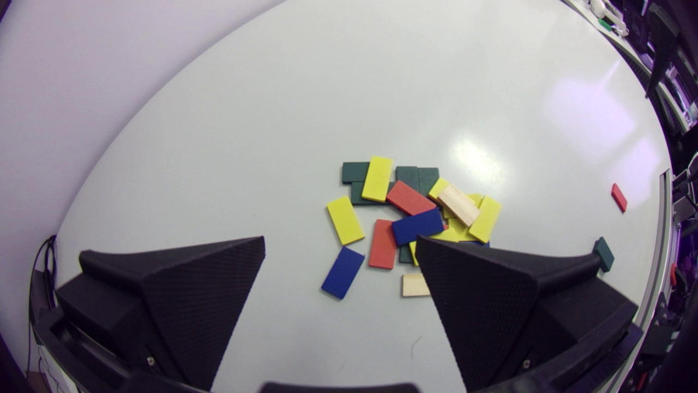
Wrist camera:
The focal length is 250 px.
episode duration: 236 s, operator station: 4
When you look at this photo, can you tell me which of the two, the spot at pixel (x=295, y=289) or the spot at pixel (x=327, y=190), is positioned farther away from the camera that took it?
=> the spot at pixel (x=327, y=190)
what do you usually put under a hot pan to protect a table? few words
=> a trivet or heat mat
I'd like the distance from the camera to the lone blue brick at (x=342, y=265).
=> 20.3 centimetres
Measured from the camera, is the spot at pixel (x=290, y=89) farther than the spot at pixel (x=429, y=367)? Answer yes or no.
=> yes
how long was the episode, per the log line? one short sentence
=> The episode lasted 236 s.
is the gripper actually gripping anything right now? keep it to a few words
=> no, nothing between the jaws
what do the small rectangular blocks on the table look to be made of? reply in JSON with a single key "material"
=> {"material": "wood"}
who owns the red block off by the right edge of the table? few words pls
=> can't tell from the photo
